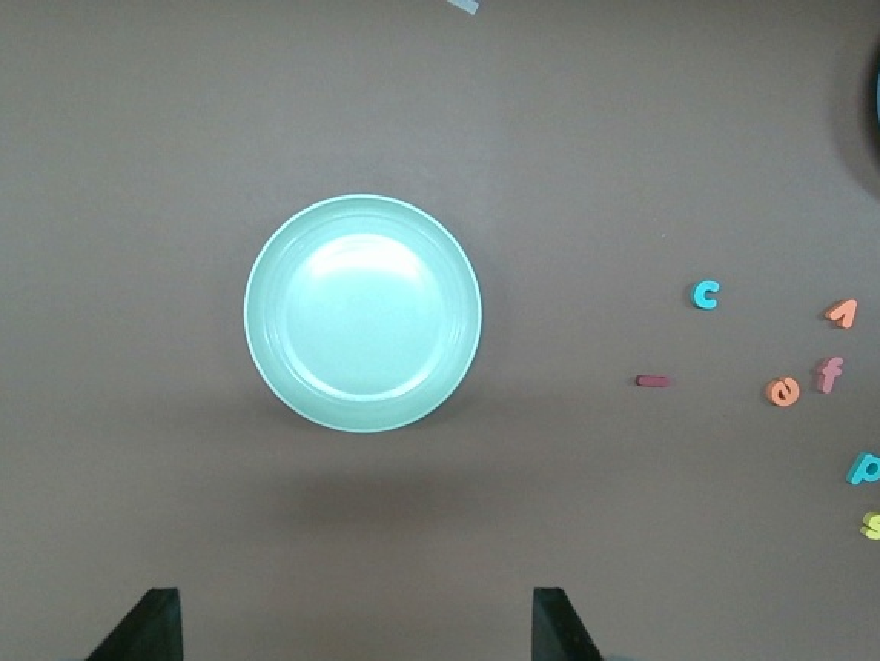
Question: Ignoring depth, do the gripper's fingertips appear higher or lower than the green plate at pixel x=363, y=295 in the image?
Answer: lower

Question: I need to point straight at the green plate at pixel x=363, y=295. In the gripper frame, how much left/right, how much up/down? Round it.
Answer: 2 centimetres to the left and 10 centimetres up

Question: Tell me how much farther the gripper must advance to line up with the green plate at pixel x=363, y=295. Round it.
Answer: 36 centimetres

